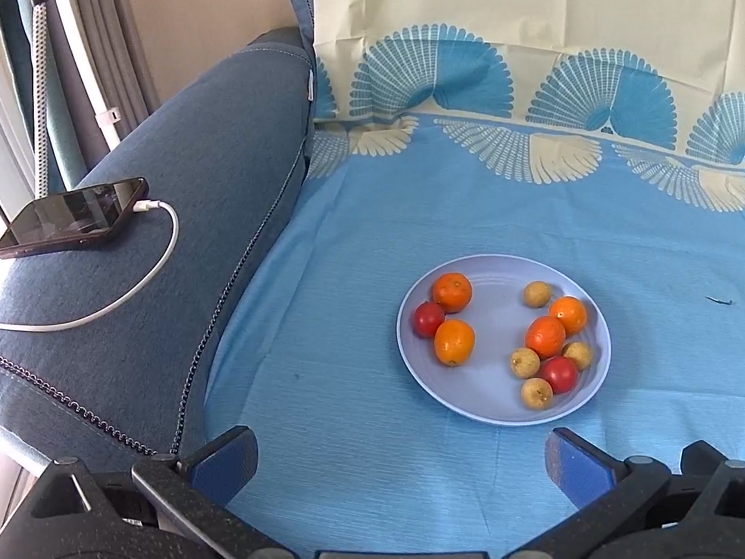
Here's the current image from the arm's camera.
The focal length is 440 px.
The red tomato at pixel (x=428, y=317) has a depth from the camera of 40 centimeters.
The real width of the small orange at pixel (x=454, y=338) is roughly 3 centimeters.
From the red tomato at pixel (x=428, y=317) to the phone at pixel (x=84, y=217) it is 31 centimeters.
